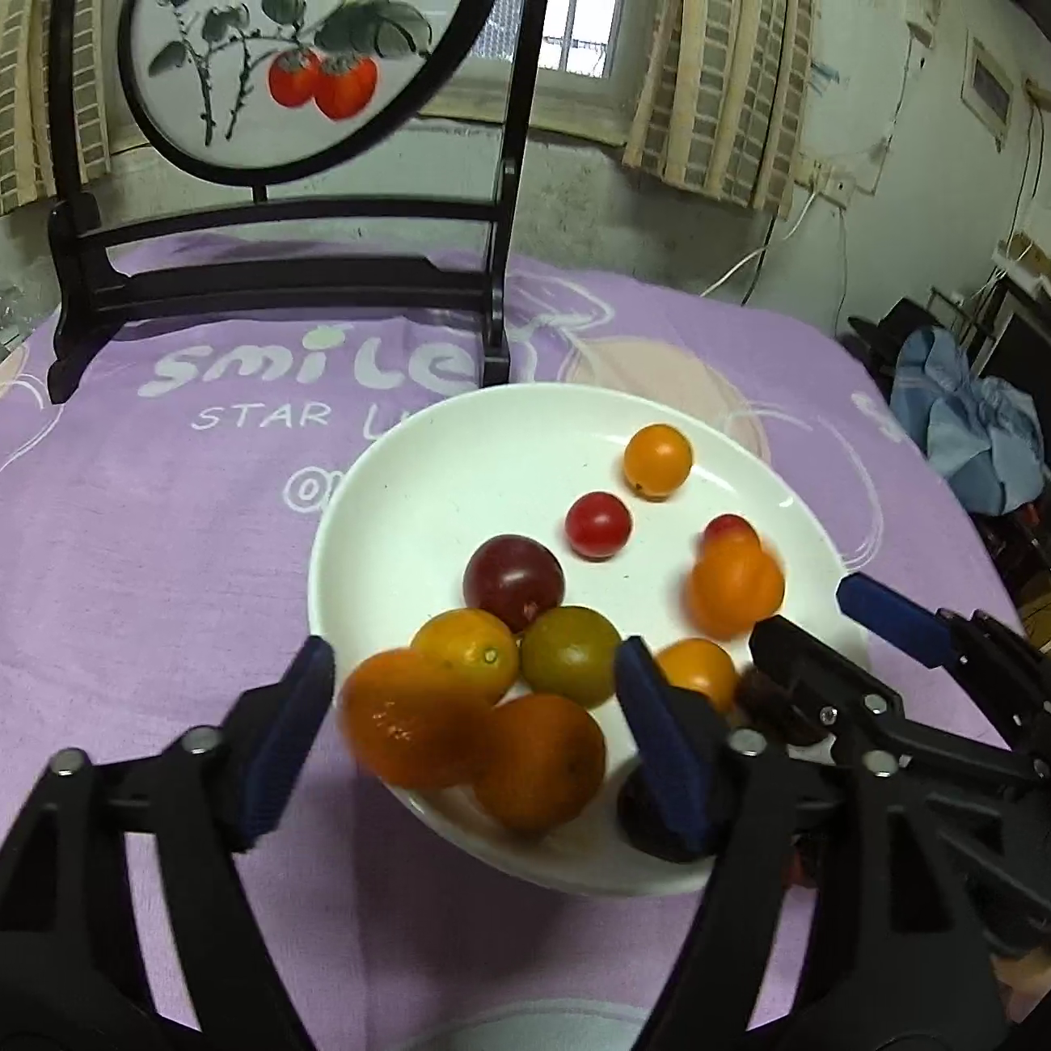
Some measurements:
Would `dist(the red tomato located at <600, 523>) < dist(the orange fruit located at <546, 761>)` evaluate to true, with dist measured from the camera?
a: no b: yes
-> a
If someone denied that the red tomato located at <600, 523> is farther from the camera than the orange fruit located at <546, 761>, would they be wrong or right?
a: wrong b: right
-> a
